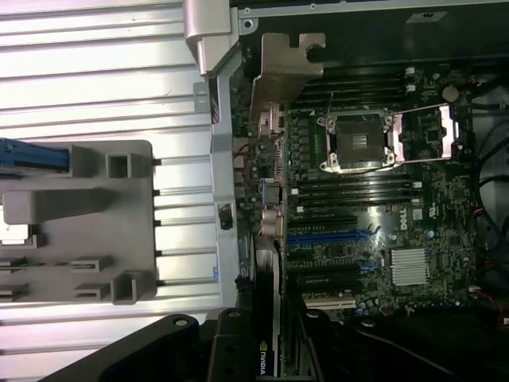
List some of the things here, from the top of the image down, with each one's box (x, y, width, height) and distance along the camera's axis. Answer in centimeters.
- open metal computer case: [185, 0, 324, 375]; 38.3 cm
- green computer motherboard: [233, 64, 242, 254]; 38.6 cm
- blue plastic part: [0, 138, 70, 35]; 28.8 cm
- blue plastic part: [286, 228, 92, 17]; 38.5 cm
- silver heatsink: [391, 248, 38, 38]; 38.3 cm
- blue plastic part: [359, 260, 22, 15]; 38.2 cm

